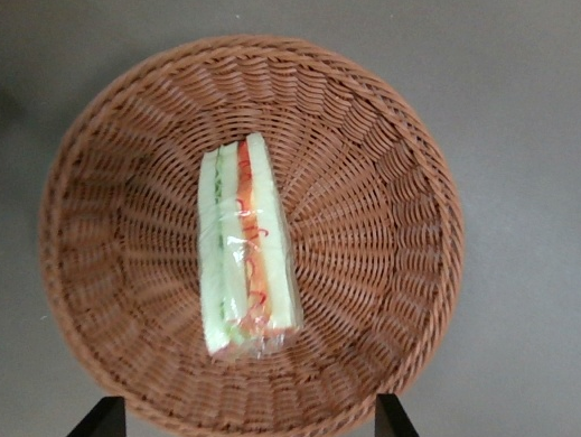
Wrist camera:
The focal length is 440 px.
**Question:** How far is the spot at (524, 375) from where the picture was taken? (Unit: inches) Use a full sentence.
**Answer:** The spot at (524, 375) lies at roughly 14.2 inches from the camera.

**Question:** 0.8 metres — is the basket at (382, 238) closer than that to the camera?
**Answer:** yes

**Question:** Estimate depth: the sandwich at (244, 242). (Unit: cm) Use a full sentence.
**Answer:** The sandwich at (244, 242) lies at roughly 25.8 centimetres from the camera.

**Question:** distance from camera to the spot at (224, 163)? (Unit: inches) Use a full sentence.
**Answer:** The spot at (224, 163) has a depth from the camera of 11.8 inches.

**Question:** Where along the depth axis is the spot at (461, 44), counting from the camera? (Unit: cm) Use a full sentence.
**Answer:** From where the picture was taken, the spot at (461, 44) is about 33.0 centimetres away.

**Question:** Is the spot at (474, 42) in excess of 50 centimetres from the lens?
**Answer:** no

